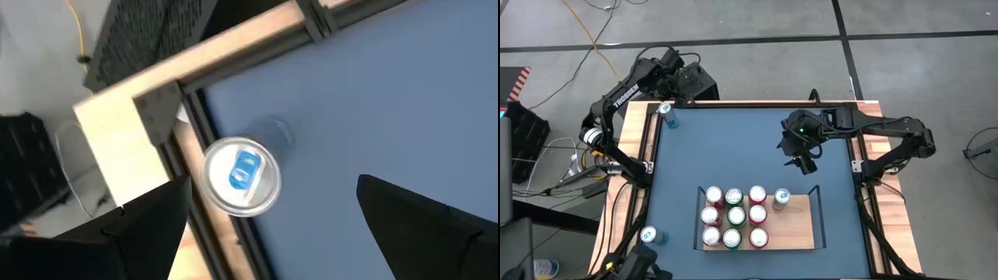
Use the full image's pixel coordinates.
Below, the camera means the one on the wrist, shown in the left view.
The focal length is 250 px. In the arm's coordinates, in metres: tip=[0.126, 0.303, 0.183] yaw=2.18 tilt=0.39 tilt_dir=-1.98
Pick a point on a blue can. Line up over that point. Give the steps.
Blue can: at (242, 174)
Going straight down, the gripper lands at: (294, 155)
Error right in the image ≈ -0.028 m
Error up in the image ≈ -0.003 m
Image right, in the arm's axes = (cos(yaw), sin(yaw)) = (cos(2.18), sin(2.18)) = (-0.572, 0.820)
Image up, in the arm's axes = (-sin(yaw), cos(yaw)) = (-0.820, -0.572)
Move = error right × image right + error up × image up = -0.028 × (-0.572, 0.820) + (-0.003) × (-0.820, -0.572) = (0.018, -0.021) m
Goal = tip + move = (0.126, 0.303) + (0.018, -0.021) = (0.144, 0.282) m
Distance to move = √(0.018² + (-0.021)²) = 0.028 m
Lined up to begin with (within 0.02 m)? 0.028 ≥ 0.02, so no
